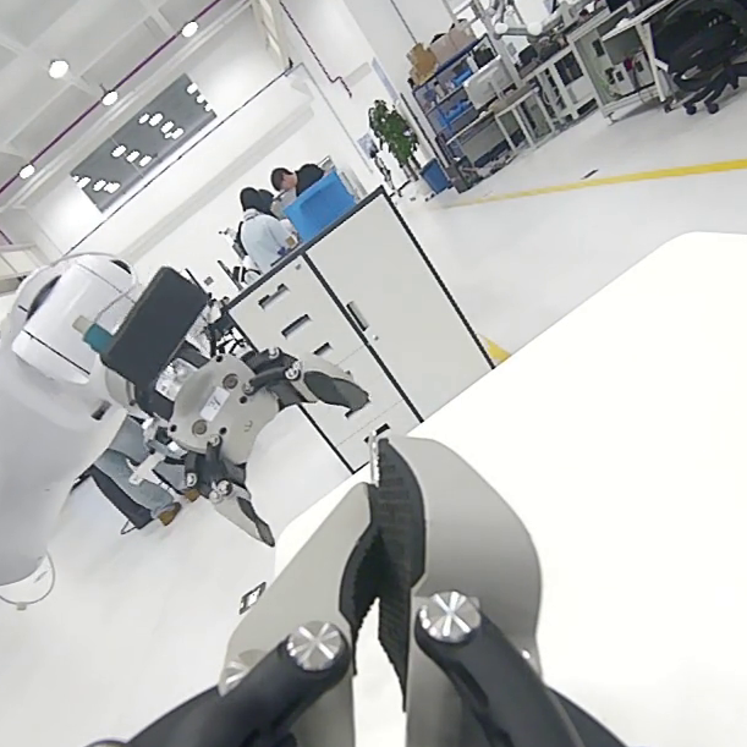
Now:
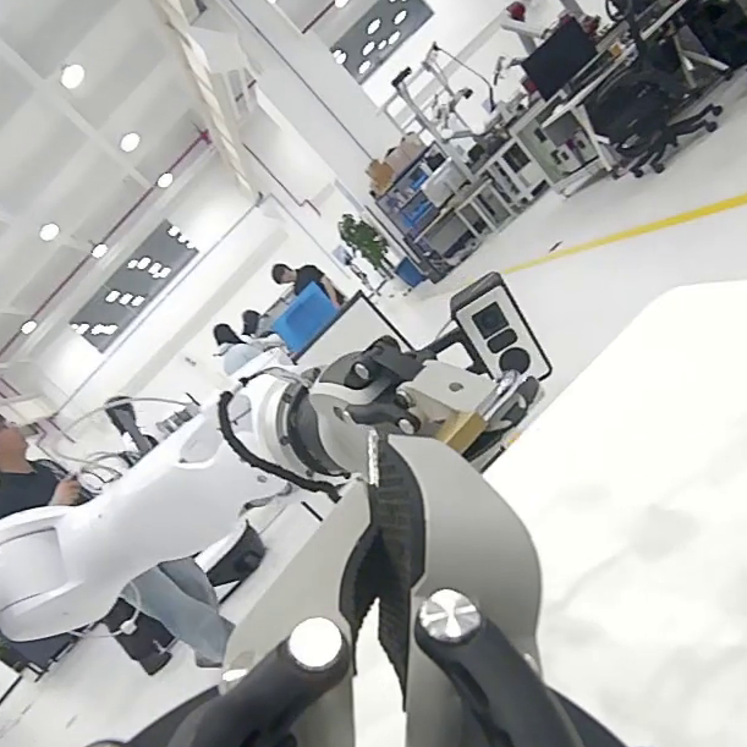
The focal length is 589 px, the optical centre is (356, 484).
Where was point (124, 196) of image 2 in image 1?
[143, 40]
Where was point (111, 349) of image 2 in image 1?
[112, 208]
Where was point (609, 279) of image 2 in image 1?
[637, 218]
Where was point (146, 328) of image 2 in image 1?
[150, 192]
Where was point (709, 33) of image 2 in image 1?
out of view
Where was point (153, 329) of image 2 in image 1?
[158, 194]
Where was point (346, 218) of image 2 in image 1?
[378, 104]
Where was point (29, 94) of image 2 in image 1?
out of view
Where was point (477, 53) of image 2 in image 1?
out of view
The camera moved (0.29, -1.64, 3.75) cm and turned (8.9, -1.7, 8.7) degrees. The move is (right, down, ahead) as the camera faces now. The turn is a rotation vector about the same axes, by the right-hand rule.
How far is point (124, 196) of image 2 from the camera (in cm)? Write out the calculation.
Match in image 1: (143, 40)
Lens distortion: too large to triangulate
Depth ≈ 658.5 cm
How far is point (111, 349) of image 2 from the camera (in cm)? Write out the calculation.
Match in image 1: (112, 208)
Lens distortion: too large to triangulate
Depth ≈ 663.6 cm
